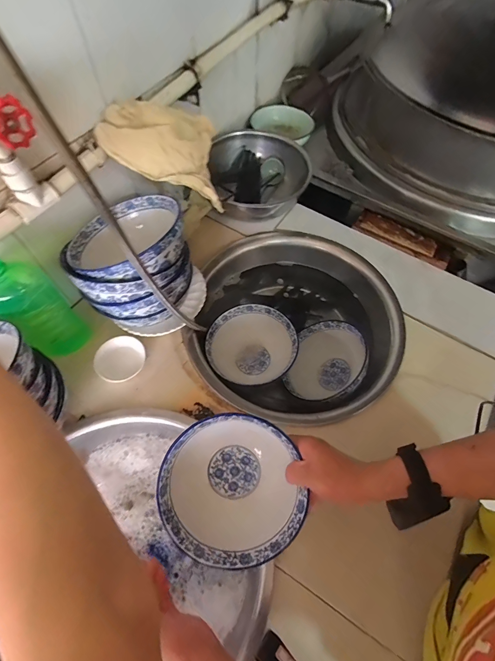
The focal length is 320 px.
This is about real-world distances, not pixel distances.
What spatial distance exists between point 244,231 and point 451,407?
62.1 cm

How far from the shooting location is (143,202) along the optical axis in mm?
609

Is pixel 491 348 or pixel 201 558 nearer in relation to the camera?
pixel 201 558

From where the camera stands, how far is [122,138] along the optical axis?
51.8 cm

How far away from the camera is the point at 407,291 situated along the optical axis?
0.779m

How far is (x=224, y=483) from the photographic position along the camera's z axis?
48.8cm

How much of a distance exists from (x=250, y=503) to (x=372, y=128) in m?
1.260

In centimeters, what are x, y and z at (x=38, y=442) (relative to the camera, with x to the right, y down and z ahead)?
(-12.6, 6.8, 19.2)

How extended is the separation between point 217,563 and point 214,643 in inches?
3.12

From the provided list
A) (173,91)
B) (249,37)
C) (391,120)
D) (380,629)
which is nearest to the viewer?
(380,629)

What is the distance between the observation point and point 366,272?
78.7 cm

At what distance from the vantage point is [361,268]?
2.602 ft

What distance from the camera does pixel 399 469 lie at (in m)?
0.366

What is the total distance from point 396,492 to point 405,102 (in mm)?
967

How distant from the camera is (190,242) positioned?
84.9 cm

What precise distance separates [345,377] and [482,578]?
0.418 meters

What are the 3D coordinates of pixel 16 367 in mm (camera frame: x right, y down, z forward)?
(-298, 48, 416)

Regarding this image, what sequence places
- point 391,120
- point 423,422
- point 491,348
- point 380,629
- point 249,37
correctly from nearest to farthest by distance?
point 380,629 → point 423,422 → point 491,348 → point 249,37 → point 391,120

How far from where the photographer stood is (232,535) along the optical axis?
20.47 inches

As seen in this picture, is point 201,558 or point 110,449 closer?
point 201,558

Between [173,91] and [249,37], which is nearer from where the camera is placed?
[173,91]

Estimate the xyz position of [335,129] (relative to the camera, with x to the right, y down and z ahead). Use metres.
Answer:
(0.287, -0.649, 1.072)

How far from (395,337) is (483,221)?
488 millimetres
